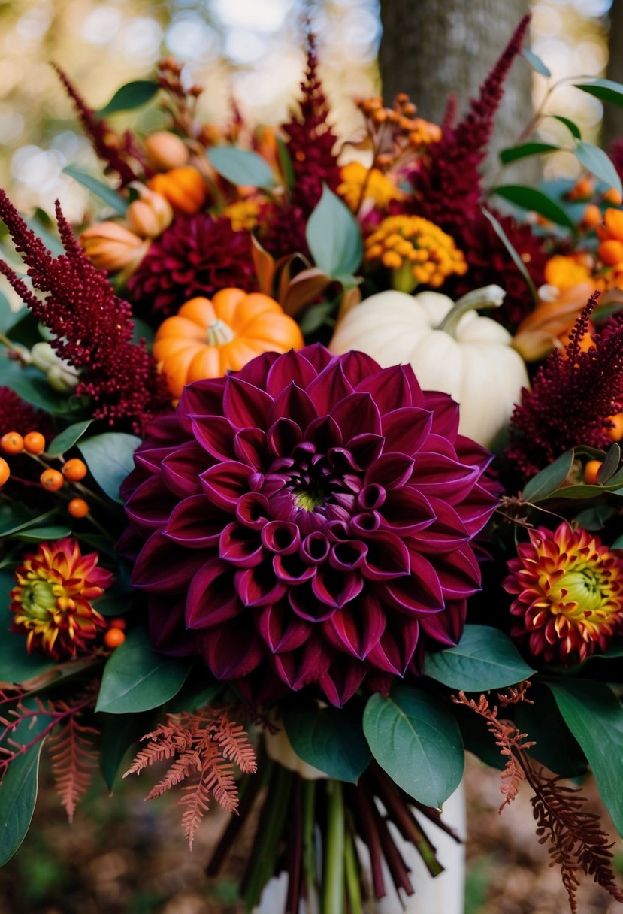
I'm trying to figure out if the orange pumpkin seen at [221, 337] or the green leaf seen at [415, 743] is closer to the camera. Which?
the green leaf
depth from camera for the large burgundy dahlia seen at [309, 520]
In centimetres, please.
approx. 40.4 cm
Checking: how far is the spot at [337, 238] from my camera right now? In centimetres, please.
approx. 52.8 cm
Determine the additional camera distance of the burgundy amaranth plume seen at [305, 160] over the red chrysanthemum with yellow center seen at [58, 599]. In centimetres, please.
approx. 11.3 cm
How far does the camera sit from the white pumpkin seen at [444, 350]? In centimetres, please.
approx. 48.1 cm
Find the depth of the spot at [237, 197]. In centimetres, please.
approx. 59.9 cm
